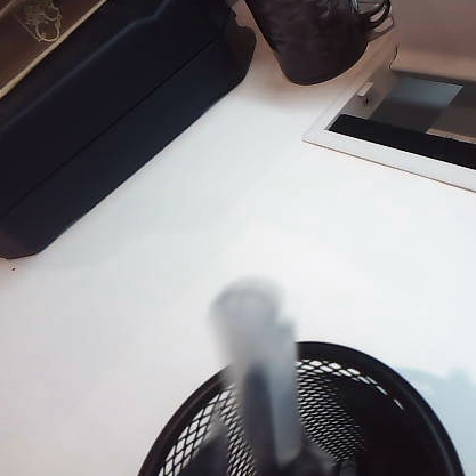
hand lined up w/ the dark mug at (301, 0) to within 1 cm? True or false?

false

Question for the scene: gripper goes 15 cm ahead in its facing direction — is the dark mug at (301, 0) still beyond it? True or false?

true

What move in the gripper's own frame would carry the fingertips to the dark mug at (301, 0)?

0.1 cm to the left, 3.0 cm up and 33.1 cm forward

